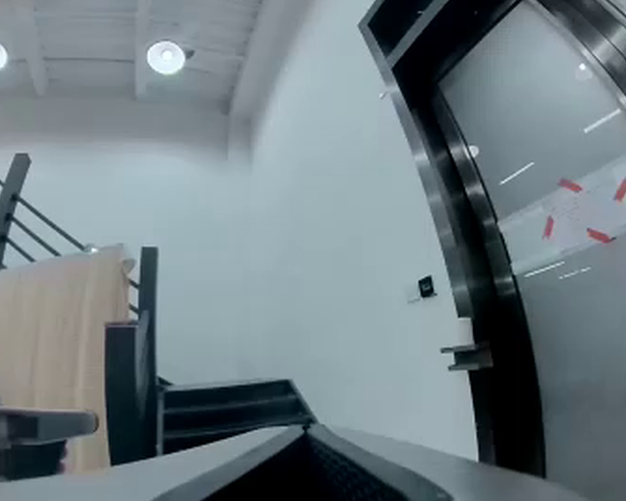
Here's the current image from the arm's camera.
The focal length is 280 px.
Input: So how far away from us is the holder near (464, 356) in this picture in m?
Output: Approximately 0.97 m.
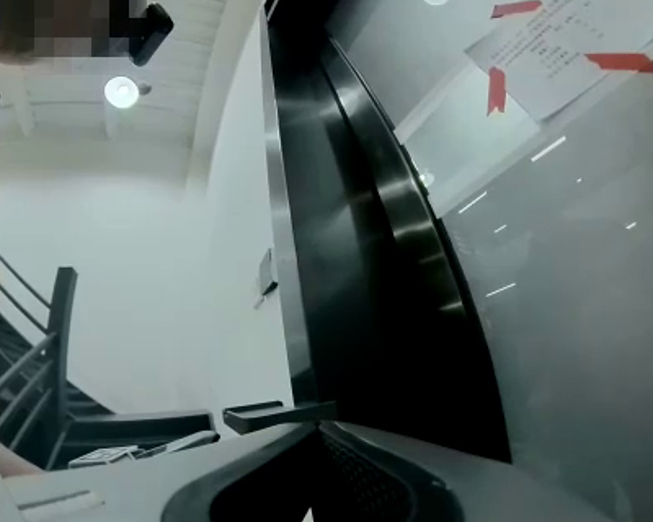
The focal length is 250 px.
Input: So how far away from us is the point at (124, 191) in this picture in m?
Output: Approximately 3.45 m.
